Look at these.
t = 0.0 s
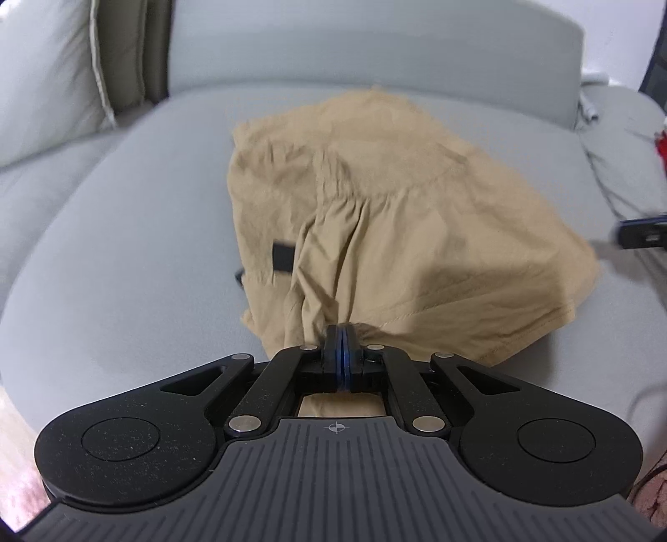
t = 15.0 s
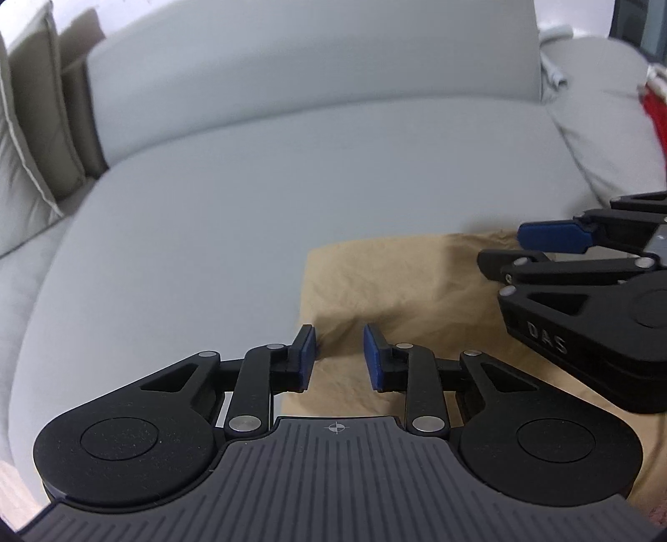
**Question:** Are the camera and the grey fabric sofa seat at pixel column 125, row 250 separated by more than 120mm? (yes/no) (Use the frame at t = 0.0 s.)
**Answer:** Yes

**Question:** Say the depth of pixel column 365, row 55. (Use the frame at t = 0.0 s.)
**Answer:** 467mm

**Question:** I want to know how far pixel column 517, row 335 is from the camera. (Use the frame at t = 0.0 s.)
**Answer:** 167mm

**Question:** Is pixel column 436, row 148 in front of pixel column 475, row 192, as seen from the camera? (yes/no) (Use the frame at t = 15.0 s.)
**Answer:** No

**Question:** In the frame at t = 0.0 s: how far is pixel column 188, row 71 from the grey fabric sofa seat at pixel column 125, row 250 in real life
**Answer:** 468mm

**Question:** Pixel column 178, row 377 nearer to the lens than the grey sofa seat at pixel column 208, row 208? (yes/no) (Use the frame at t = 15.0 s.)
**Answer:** Yes

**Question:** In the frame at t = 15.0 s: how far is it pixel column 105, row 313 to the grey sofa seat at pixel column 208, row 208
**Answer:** 167mm

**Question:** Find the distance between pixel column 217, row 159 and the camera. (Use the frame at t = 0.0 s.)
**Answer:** 333mm

